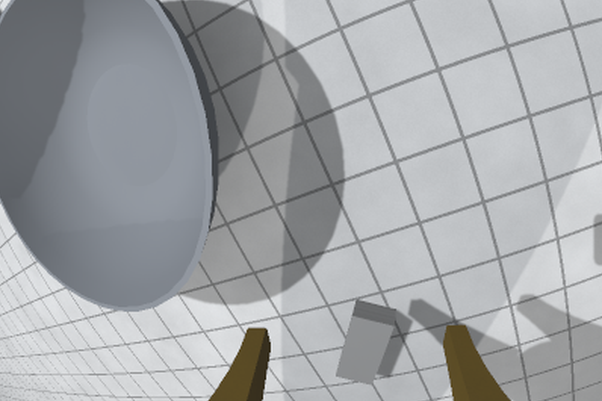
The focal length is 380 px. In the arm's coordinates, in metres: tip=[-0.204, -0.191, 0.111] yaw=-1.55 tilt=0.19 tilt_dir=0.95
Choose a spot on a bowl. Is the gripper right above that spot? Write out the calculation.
Bowl: at (100, 135)
Going straight down, the gripper lands at: (377, 239)
Error right in the image ≈ -0.170 m
Error up in the image ≈ 0.061 m
Image right, in the arm's axes = (cos(yaw), sin(yaw)) = (cos(-1.55), sin(-1.55)) = (0.021, -1.000)
Image up, in the arm's axes = (-sin(yaw), cos(yaw)) = (1.000, 0.021)
Move = error right × image right + error up × image up = -0.170 × (0.021, -1.000) + 0.061 × (1.000, 0.021) = (0.057, 0.171) m
New position = tip + move = (-0.204, -0.191) + (0.057, 0.171) = (-0.147, -0.020) m
Length of the move = √(0.057² + 0.171²) = 0.180 m
Lined up (within 0.02 m)? 0.180 ≥ 0.02, so no
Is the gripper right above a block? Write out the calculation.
Block: at (366, 341)
Going straight down, the gripper lands at: (377, 239)
Error right in the image ≈ -0.004 m
Error up in the image ≈ -0.058 m
Image right, in the arm's axes = (cos(yaw), sin(yaw)) = (cos(-1.55), sin(-1.55)) = (0.021, -1.000)
Image up, in the arm's axes = (-sin(yaw), cos(yaw)) = (1.000, 0.021)
Move = error right × image right + error up × image up = -0.004 × (0.021, -1.000) + (-0.058) × (1.000, 0.021) = (-0.058, 0.003) m
New position = tip + move = (-0.204, -0.191) + (-0.058, 0.003) = (-0.262, -0.188) m
Length of the move = √((-0.058)² + 0.003²) = 0.058 m
Lined up (within 0.02 m)? 0.058 ≥ 0.02, so no
